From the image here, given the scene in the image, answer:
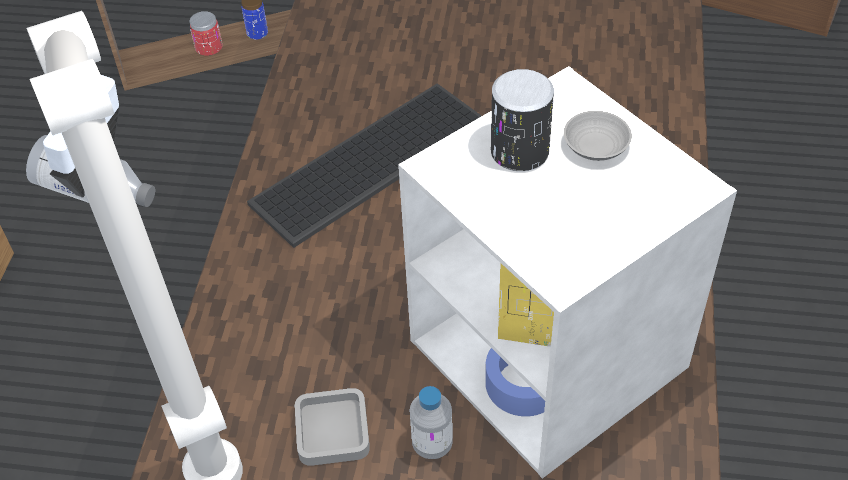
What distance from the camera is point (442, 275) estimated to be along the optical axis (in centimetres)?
151.2

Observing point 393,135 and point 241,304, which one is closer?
point 241,304

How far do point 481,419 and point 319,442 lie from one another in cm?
23.5

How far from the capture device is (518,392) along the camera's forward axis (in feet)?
5.089

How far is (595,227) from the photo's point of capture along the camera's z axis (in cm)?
131.2

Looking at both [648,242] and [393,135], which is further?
[393,135]

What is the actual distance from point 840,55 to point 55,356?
2174 millimetres

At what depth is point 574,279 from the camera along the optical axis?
4.141 feet

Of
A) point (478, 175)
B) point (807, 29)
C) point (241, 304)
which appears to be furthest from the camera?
point (807, 29)

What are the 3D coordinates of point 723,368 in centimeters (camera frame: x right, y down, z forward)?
(64.4, 27.6, 236.3)

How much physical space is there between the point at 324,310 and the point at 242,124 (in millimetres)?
1288

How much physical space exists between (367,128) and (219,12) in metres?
1.416

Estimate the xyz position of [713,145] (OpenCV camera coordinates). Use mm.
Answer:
(736, -240, 2798)

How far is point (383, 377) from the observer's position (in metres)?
1.642

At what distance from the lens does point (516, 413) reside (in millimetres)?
1578

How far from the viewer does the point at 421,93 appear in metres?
2.024

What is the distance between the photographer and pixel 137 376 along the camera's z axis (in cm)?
239.7
